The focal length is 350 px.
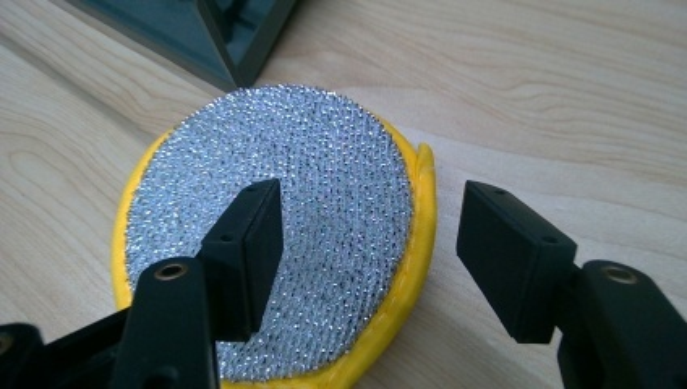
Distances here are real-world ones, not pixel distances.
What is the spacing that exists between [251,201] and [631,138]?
161mm

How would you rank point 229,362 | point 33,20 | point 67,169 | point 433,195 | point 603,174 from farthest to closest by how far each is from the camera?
point 33,20 > point 67,169 > point 603,174 > point 433,195 > point 229,362

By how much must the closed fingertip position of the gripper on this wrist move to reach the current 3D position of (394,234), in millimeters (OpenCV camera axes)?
(8, 6, 1)

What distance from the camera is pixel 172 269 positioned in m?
0.066

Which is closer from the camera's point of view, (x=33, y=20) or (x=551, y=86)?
(x=551, y=86)

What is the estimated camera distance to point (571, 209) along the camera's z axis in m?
0.141

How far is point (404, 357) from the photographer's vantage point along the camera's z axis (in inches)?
5.05

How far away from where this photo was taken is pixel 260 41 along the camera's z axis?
0.170m

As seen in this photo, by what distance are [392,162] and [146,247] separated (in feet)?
0.293

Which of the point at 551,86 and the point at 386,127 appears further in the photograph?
the point at 551,86

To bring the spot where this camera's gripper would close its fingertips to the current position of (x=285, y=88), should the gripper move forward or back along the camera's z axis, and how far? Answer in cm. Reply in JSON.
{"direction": "forward", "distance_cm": 2.8}

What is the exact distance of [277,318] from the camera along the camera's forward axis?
10.7 cm

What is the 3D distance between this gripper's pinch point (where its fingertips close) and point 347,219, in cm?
0.8

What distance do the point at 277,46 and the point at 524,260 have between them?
16.5cm

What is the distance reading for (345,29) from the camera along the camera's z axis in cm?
18.7

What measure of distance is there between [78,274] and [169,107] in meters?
0.089

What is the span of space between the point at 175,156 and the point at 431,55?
128 mm

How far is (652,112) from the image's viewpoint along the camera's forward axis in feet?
0.501

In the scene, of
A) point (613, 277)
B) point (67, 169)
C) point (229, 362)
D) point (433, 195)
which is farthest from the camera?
point (67, 169)

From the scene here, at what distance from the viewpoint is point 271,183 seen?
92 millimetres

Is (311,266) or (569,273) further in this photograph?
(311,266)

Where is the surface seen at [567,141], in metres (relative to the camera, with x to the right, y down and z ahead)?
(0.097, -0.023, 0.151)

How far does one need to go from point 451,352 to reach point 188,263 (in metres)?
0.102

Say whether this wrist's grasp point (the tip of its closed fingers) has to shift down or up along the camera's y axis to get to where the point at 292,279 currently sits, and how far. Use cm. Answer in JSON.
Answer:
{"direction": "down", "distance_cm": 2.0}

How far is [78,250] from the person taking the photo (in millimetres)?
158

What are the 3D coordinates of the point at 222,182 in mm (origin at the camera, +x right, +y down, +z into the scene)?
(-43, -4, 126)

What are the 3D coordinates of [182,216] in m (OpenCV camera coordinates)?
(-0.056, 0.008, 0.123)
